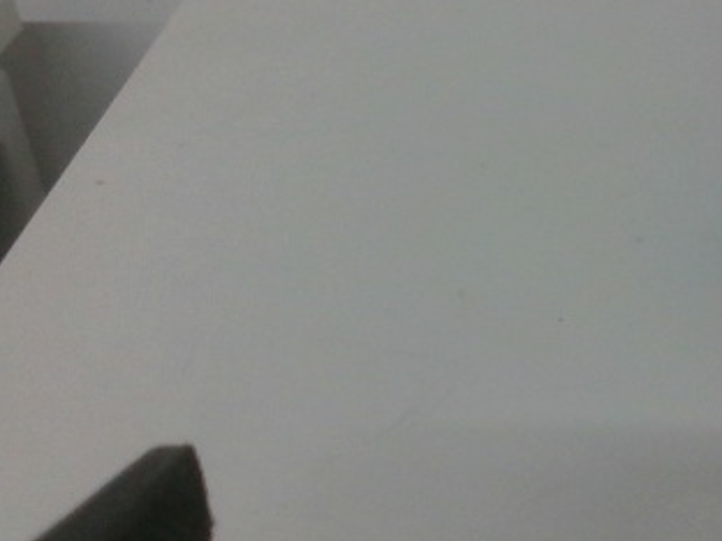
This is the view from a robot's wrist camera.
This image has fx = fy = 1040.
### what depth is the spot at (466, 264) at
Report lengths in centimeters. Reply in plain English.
Roughly 38.4 centimetres from the viewpoint.

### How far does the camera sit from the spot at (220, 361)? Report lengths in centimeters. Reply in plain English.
It's about 35.5 centimetres away.

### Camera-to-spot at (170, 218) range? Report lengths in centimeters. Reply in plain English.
About 42.9 centimetres.

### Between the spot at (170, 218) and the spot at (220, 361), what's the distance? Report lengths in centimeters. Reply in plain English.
The distance is about 9.4 centimetres.

